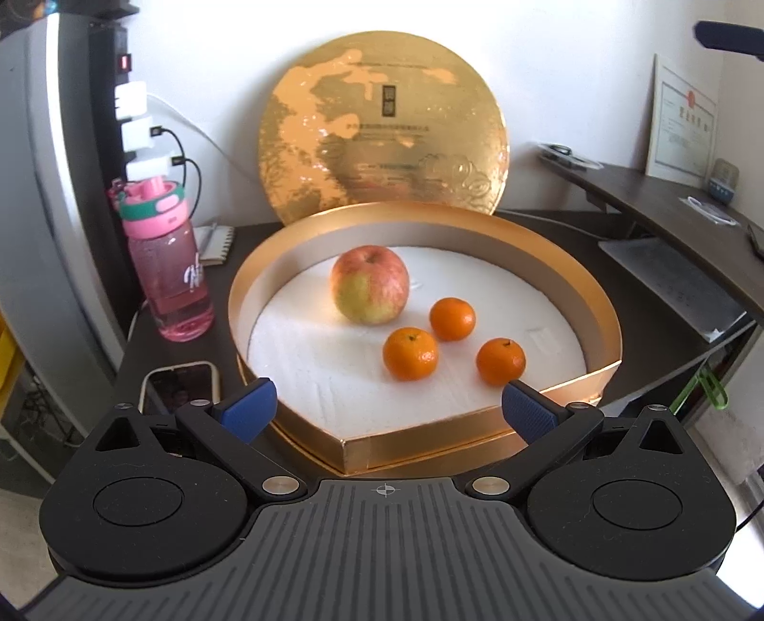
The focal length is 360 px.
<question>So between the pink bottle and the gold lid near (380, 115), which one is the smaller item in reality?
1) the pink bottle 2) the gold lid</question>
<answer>1</answer>
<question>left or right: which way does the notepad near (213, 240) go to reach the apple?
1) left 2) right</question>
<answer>2</answer>
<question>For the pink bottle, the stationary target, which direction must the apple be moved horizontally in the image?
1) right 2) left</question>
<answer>2</answer>
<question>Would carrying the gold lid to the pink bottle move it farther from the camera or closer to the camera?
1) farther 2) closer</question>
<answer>2</answer>
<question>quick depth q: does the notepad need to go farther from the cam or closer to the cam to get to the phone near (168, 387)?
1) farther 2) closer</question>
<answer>2</answer>
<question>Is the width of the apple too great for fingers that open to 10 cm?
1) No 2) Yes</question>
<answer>1</answer>
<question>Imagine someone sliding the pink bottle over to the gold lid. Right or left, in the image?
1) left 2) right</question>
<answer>2</answer>
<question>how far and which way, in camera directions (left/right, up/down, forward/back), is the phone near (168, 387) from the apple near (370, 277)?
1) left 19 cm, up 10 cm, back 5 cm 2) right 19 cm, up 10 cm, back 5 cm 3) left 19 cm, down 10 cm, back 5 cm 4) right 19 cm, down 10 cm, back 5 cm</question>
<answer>3</answer>
